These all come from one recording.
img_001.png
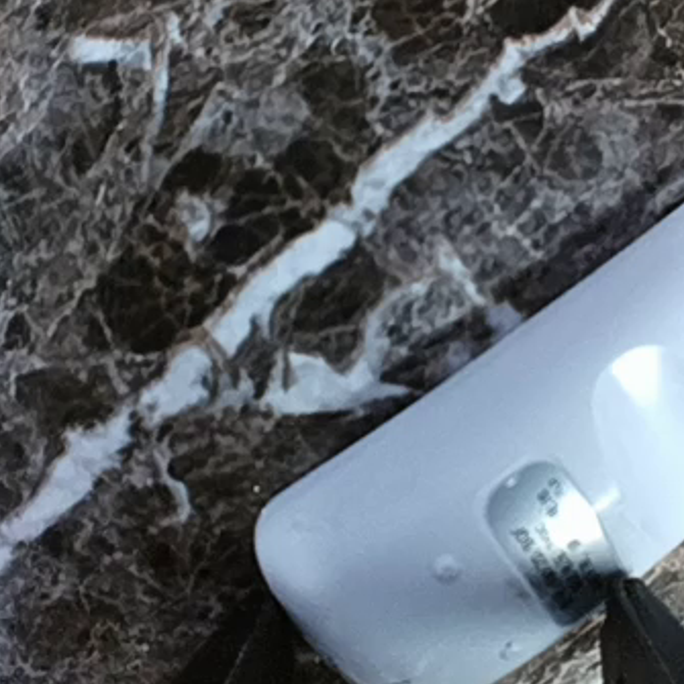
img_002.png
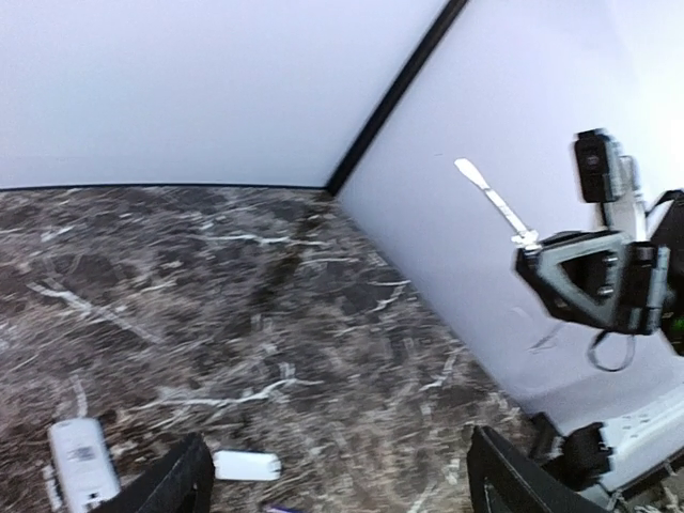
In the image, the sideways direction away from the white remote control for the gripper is right.
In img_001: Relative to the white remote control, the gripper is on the left.
